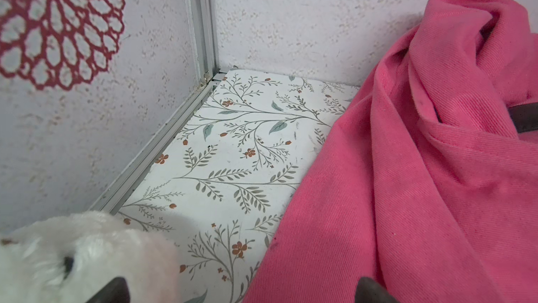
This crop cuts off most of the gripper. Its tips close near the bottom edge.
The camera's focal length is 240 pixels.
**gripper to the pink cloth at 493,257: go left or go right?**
Right

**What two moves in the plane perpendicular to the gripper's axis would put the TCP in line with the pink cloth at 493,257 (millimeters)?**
Right: 181 millimeters, down: 53 millimeters

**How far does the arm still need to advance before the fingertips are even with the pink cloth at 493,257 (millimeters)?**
60 millimeters

